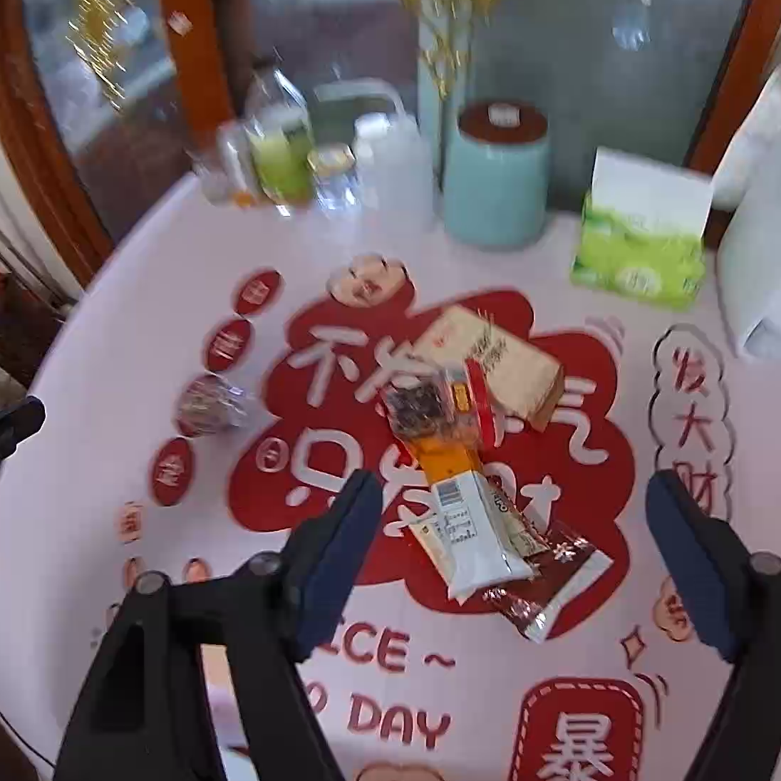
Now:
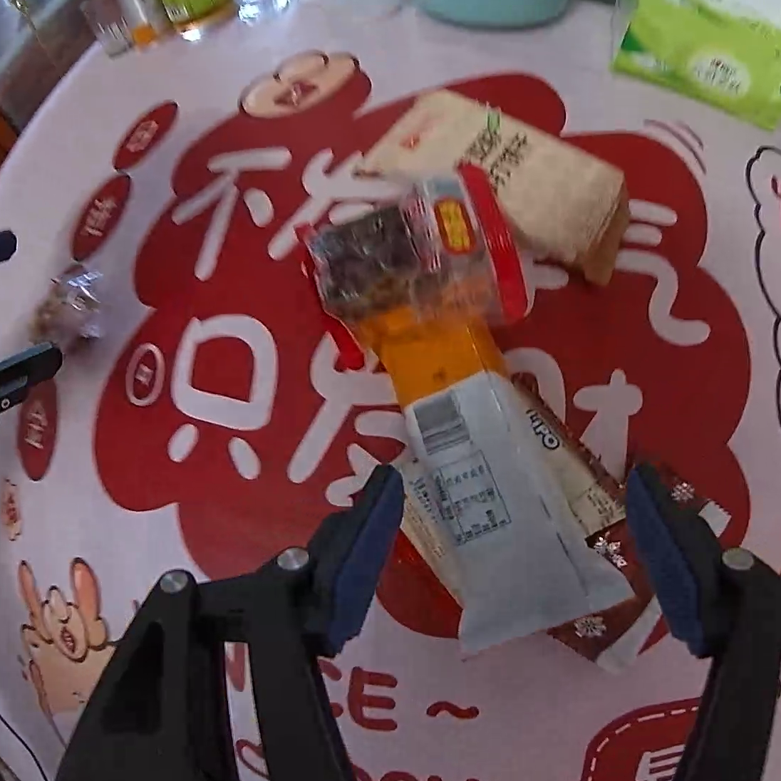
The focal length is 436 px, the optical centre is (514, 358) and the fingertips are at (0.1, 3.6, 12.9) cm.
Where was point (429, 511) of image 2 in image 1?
[439, 537]
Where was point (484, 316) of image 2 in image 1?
[474, 445]
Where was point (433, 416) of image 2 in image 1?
[445, 489]
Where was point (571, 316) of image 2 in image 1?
[523, 447]
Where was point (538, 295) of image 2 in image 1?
[506, 435]
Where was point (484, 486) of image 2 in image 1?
[467, 519]
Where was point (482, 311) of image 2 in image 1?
[473, 442]
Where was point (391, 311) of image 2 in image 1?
[427, 438]
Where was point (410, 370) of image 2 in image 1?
[435, 468]
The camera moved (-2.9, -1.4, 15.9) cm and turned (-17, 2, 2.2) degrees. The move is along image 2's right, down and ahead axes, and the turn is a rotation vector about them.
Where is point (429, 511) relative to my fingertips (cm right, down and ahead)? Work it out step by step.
Match in image 1: (439, 537)
Lens distortion: too large to triangulate
Depth ≈ 14.5 cm
Right of the camera ≈ -3.0 cm
Down from the camera ≈ 5.4 cm
From the fingertips = (right, down, depth) − fingertips = (-3.0, 5.4, 14.5) − (0.1, 3.6, 12.9) = (-3.1, 1.8, 1.6) cm
Is that point where the fingertips would close? no
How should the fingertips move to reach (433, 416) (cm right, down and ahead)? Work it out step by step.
Match in image 1: (445, 489)
Lens distortion: too large to triangulate
Depth ≈ 13.7 cm
Right of the camera = (x − centre x) × depth / focal length = (433 − 514) × 13.7 / 436 = -2.5 cm
Down from the camera = (y − centre y) × depth / focal length = (416 − 358) × 13.7 / 436 = 1.8 cm
From the fingertips = (right, down, depth) − fingertips = (-2.5, 1.8, 13.7) − (0.1, 3.6, 12.9) = (-2.6, -1.8, 0.8) cm
Is that point where the fingertips would close? maybe
